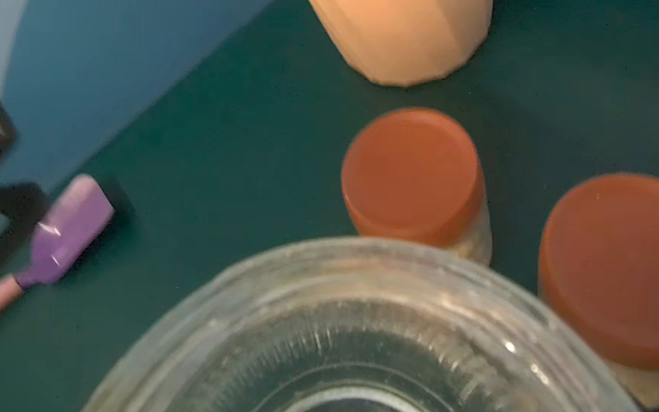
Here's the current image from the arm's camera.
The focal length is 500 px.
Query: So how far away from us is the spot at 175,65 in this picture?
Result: The camera is 58.3cm from the spot at 175,65.
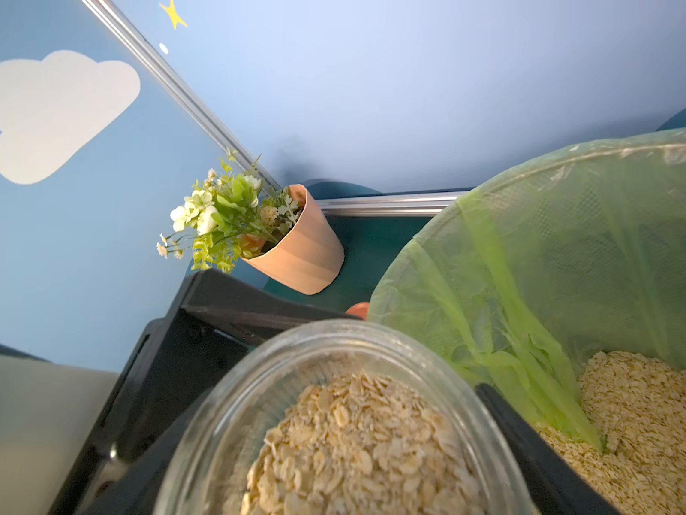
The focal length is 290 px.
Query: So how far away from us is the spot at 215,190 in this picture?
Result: The camera is 54.8cm from the spot at 215,190.
